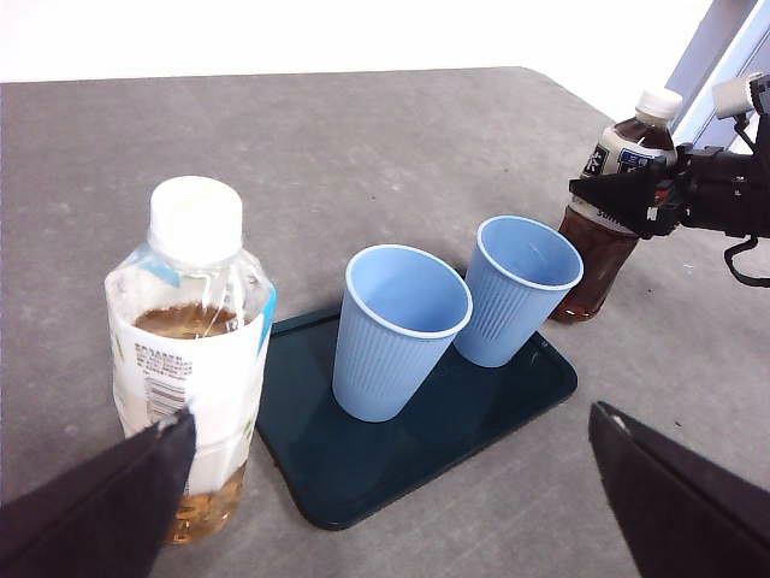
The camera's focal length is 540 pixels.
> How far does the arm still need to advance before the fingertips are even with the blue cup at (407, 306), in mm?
260 millimetres
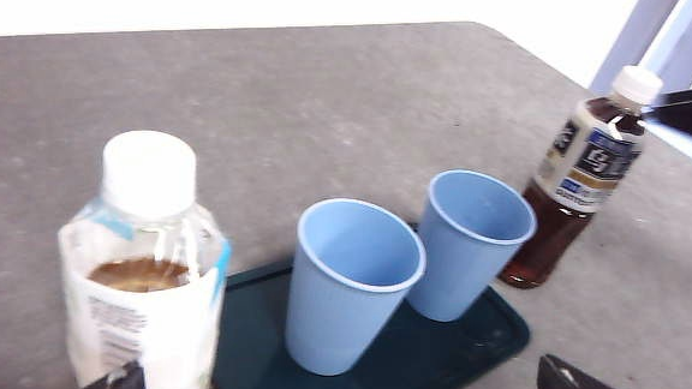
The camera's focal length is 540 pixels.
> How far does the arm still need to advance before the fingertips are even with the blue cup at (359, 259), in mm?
261 millimetres
